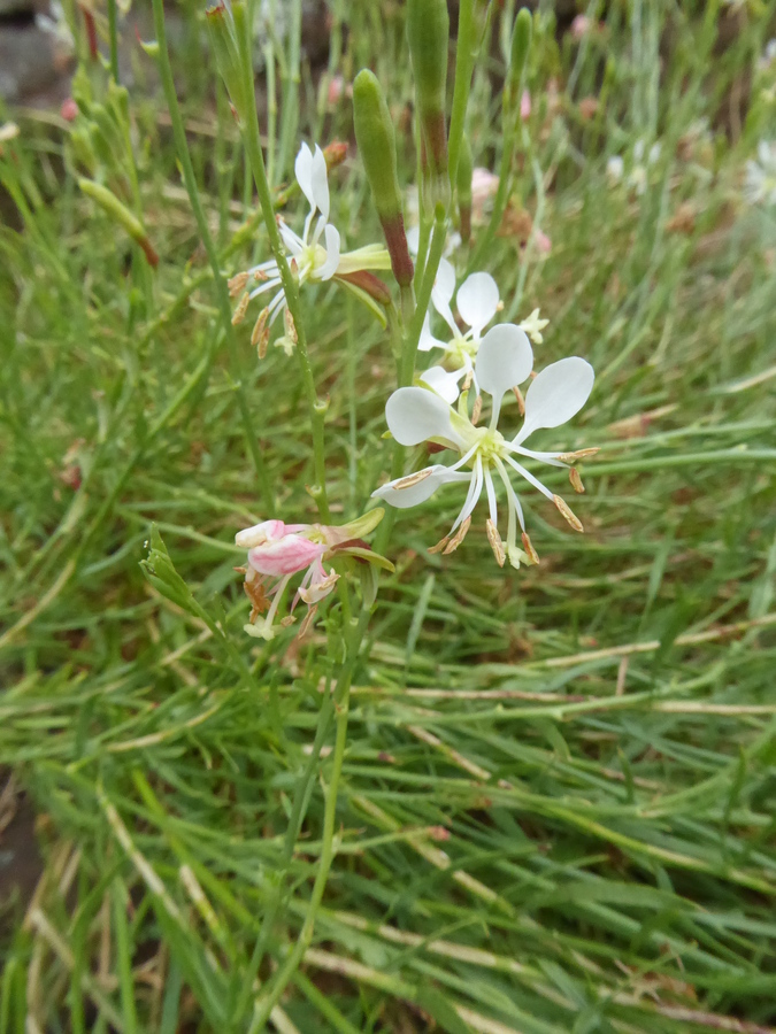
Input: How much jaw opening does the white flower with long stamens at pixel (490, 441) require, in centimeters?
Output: Approx. 2.4 cm.
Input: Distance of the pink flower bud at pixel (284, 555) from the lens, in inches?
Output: Approx. 3.4 in.
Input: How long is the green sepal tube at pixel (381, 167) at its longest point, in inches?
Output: Approx. 0.9 in.
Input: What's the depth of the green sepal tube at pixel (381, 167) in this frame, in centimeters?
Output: Approx. 8.6 cm.
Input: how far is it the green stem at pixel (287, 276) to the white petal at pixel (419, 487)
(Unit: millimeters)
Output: Approx. 26 mm.
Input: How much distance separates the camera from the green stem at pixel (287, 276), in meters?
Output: Approx. 0.086 m.
